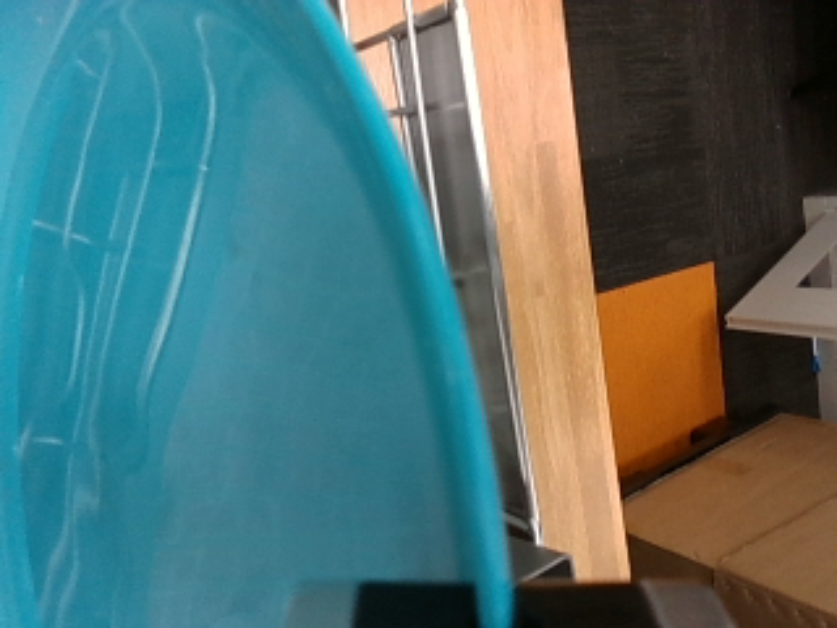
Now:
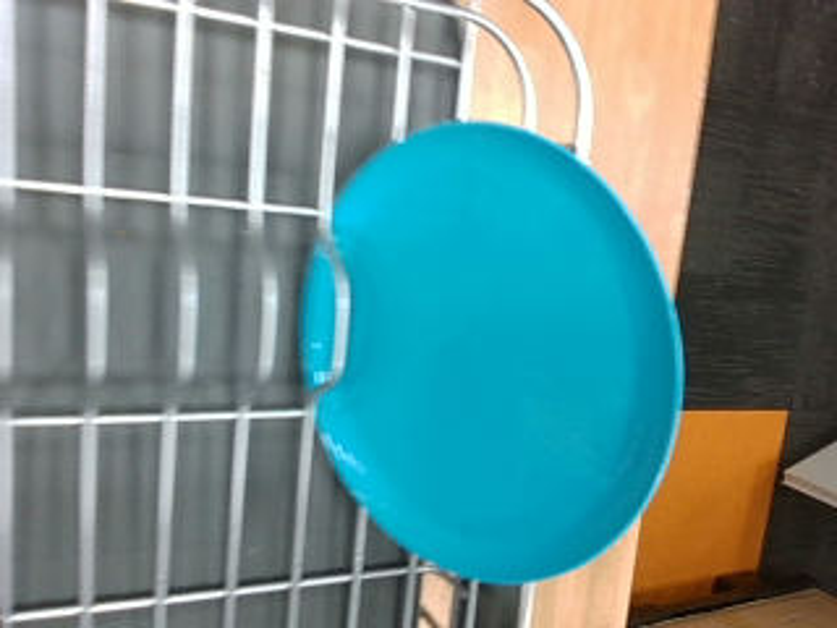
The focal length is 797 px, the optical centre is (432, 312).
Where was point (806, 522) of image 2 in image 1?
[757, 358]
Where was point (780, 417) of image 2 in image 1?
[708, 269]
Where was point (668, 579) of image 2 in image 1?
[648, 445]
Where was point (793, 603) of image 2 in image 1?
[764, 432]
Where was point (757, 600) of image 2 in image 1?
[731, 439]
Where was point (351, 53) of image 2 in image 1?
out of view
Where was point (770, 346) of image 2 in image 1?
[682, 207]
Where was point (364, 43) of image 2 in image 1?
out of view
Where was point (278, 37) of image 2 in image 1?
out of view
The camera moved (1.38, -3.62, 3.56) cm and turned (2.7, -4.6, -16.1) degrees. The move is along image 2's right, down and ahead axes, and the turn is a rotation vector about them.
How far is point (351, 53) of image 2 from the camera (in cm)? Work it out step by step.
Same point in image 1: out of view, so can't triangulate
Depth by eye ≈ 35.9 cm
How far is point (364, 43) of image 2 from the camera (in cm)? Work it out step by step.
Same point in image 1: out of view, so can't triangulate
Depth by eye ≈ 34.9 cm
